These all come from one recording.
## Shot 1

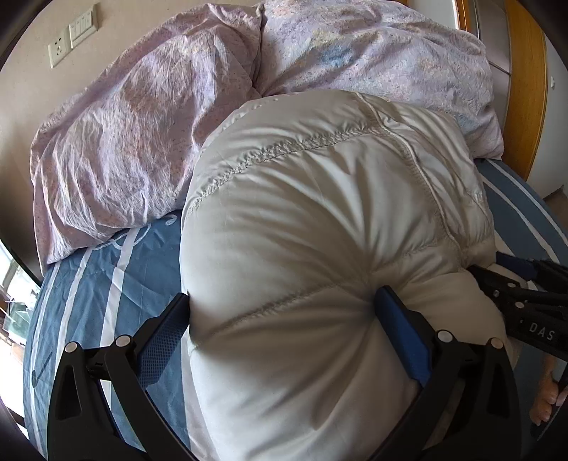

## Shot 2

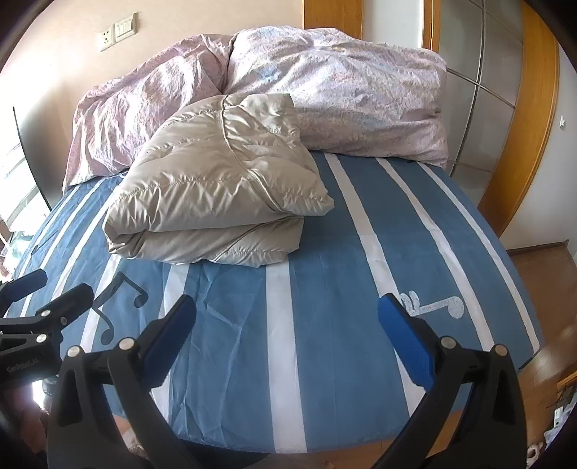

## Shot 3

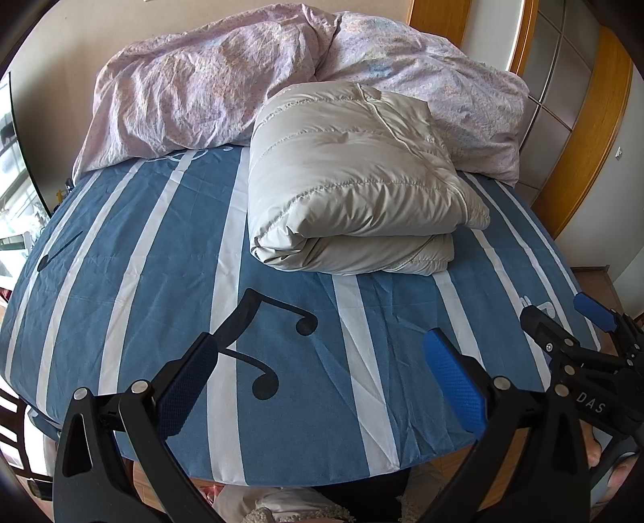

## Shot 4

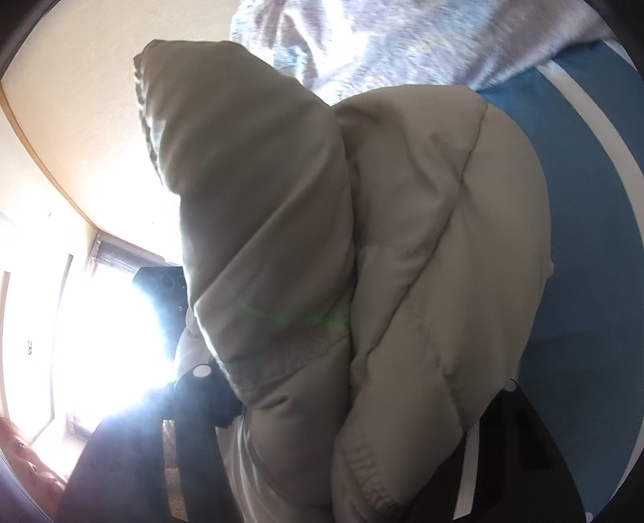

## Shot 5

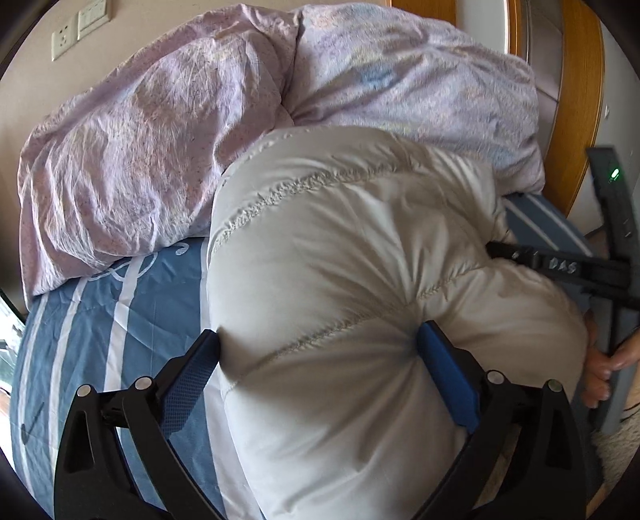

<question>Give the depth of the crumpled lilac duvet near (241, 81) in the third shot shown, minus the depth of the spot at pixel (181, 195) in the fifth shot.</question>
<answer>11.3 centimetres</answer>
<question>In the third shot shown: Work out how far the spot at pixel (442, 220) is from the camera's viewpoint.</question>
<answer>23.0 centimetres</answer>
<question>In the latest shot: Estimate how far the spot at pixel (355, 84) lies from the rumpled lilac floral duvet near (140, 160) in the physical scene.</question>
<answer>30.8 centimetres</answer>
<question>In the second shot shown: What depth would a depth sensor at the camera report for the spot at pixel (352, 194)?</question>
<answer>38.5 centimetres</answer>
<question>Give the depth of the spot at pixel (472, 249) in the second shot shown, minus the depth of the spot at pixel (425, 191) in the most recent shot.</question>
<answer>14.4 centimetres</answer>
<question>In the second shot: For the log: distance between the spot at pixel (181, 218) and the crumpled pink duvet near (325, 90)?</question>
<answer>40.8 centimetres</answer>
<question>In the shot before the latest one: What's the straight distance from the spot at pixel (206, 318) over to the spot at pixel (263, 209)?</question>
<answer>3.5 centimetres</answer>
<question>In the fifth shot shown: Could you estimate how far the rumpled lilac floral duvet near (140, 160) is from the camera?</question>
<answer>22.5 centimetres</answer>
